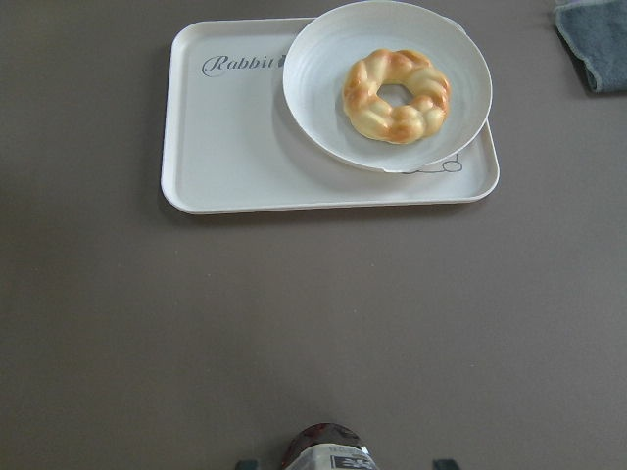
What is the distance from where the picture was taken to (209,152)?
432 millimetres

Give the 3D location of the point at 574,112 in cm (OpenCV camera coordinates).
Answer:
(26.4, -12.7, 46.0)

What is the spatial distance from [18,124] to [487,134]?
455mm

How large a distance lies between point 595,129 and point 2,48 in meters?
0.61

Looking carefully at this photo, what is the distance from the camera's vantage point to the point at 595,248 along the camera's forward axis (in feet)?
1.33

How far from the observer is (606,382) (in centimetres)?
36.3

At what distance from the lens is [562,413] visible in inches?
13.91

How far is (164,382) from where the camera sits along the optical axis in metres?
0.36

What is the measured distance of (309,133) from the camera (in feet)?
1.35

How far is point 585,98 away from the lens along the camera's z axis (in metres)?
0.47

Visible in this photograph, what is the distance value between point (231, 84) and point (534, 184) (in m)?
0.31

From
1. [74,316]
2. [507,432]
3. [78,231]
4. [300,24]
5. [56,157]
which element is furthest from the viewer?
[300,24]

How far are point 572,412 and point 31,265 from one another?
18.06 inches

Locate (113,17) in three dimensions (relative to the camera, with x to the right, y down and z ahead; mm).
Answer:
(-219, -241, 495)

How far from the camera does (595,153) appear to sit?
44.2cm

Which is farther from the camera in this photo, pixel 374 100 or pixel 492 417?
pixel 374 100

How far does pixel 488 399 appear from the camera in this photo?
0.36m

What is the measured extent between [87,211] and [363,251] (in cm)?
25.0

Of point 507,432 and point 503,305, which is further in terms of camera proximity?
point 503,305

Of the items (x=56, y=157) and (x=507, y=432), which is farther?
(x=56, y=157)

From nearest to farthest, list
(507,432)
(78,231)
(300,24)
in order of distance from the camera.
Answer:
(507,432)
(78,231)
(300,24)

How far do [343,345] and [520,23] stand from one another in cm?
40.6

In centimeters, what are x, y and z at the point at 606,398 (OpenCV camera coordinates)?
(23.2, 12.7, 35.8)
